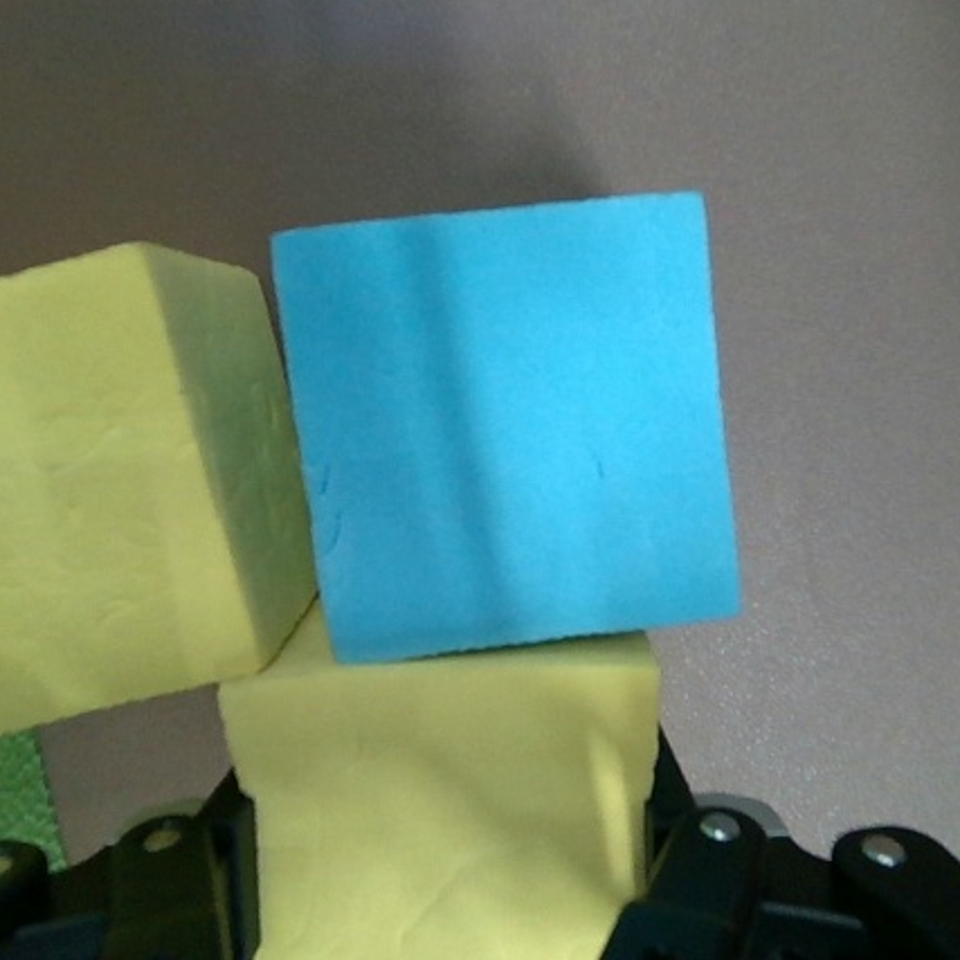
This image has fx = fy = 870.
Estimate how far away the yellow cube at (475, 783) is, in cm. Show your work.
Actual size ≈ 5.9 cm
Edges: (241, 783), (650, 783)
Size in the image = 650 − 241 = 409 px
Distance = focal length × actual size / size in the image = 870 × 5.9 / 409 = 12.6 cm
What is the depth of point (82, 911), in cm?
10.5
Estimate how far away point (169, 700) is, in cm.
18.4
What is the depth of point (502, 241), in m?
0.120
